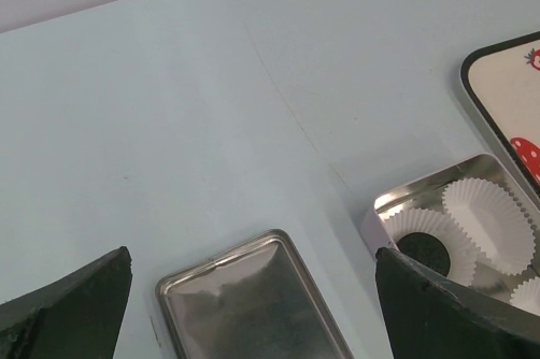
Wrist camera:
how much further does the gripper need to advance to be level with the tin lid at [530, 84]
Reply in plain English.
The gripper's remaining advance to be level with the tin lid at [530, 84] is 283 mm.

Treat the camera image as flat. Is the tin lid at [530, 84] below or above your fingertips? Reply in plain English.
In the camera image, the tin lid at [530, 84] is above the fingertips.

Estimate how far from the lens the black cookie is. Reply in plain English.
The camera is separated from the black cookie by 339 mm.

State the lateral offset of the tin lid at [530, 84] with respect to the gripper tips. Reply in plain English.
The TCP must translate sideways to align with the tin lid at [530, 84], by 280 mm right.

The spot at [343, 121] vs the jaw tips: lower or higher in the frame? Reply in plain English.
The spot at [343, 121] is higher in the frame.

